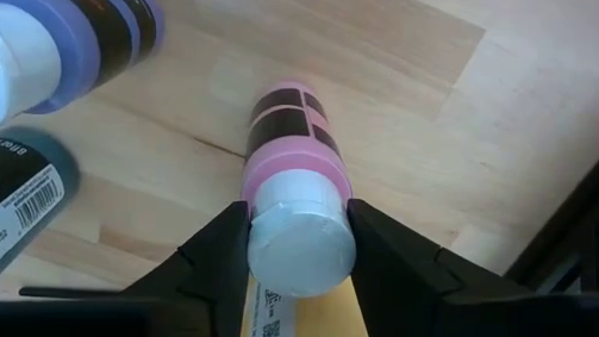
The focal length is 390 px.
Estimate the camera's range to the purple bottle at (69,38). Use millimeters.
93 mm
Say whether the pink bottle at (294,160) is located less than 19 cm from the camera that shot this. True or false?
True
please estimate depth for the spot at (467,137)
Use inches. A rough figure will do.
7 in
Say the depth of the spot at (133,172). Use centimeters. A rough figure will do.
19 cm
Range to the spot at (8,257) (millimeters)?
142 mm
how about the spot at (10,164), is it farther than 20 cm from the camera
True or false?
False
